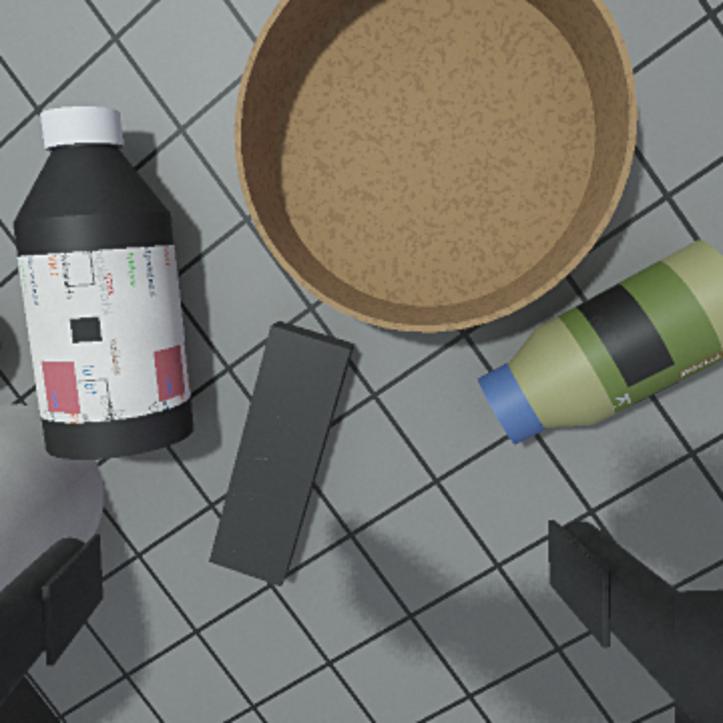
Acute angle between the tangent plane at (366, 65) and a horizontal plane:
0 deg
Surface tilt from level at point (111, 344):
28 deg
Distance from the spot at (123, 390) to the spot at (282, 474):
8.0 cm
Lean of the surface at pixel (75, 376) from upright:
89 deg
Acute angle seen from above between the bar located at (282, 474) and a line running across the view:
74 deg
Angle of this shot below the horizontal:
78 deg
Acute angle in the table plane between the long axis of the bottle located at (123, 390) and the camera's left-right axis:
86 deg
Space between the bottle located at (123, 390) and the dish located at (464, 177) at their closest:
3.7 cm
